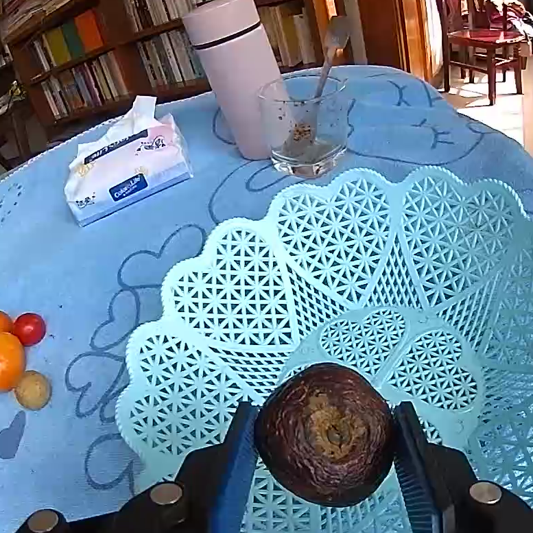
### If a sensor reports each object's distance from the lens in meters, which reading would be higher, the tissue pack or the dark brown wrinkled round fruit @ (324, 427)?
the tissue pack

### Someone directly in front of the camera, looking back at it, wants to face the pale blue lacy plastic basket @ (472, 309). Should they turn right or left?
left

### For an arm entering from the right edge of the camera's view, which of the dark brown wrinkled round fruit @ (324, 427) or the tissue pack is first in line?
the dark brown wrinkled round fruit

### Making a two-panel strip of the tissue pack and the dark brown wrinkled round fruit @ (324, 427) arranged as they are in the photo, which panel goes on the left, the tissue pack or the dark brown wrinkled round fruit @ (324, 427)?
the tissue pack

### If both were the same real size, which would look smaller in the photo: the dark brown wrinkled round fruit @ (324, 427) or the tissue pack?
the tissue pack

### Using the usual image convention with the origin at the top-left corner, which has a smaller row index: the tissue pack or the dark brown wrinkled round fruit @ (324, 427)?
the tissue pack

